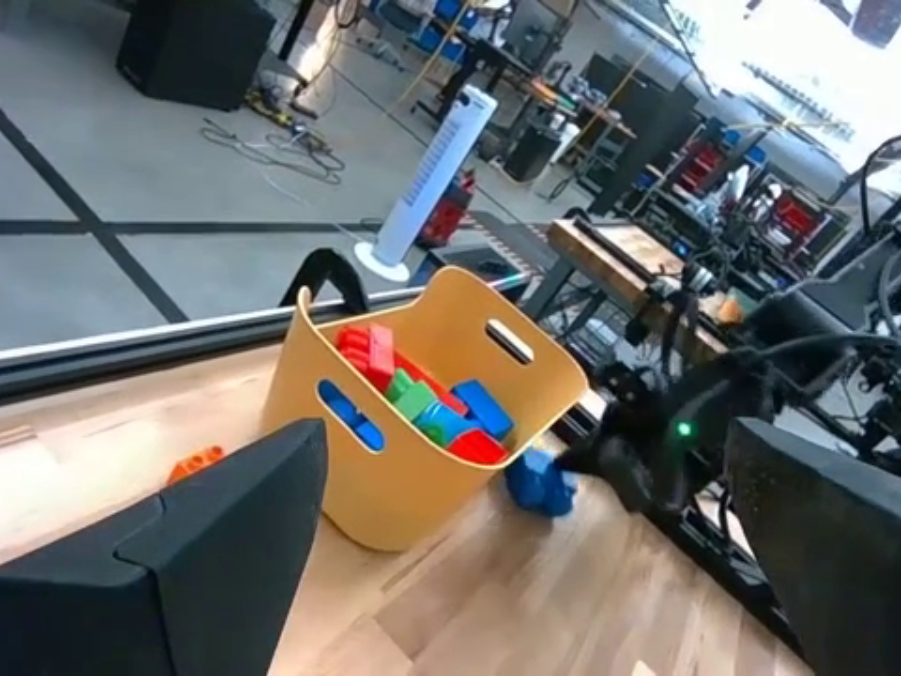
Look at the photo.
Q1. I need to line up with the green block seen at (417,397). How far sideways, in m? Use a full sentence.
A1. The left-right offset of the green block seen at (417,397) with respect to the end effector is 0.055m to the left.

Q2. The green block seen at (417,397): how far in front of the fingers, along the direction the hand points, in m? Use a full sentence.
A2. Along the tool axis, the green block seen at (417,397) sits beyond the tool tip by 0.317m.

